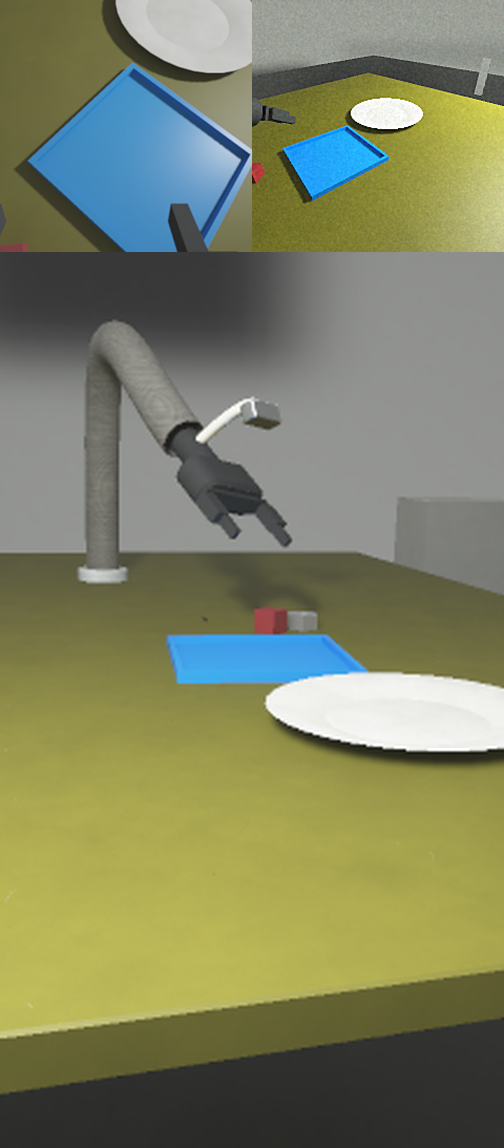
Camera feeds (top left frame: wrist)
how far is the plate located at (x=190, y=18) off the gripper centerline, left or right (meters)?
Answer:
Should be 0.159 meters right.
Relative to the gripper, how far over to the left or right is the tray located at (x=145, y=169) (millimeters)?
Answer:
61 millimeters right, roughly.
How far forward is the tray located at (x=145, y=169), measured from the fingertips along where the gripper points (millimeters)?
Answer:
About 129 millimeters, forward only.
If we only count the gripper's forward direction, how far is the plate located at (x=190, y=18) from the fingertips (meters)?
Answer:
Close to 0.351 meters.
